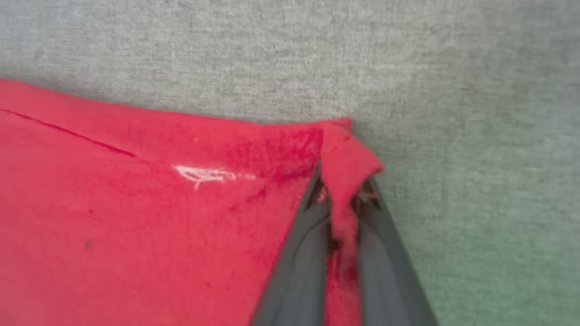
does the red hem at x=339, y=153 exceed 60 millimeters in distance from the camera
Yes

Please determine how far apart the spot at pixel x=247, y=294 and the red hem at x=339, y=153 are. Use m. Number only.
0.056

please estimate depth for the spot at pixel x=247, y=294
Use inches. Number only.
4.2

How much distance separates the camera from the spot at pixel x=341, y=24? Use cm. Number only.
9.2

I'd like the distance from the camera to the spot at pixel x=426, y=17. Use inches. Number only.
3.3

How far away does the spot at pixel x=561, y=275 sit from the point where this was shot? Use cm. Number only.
7.8

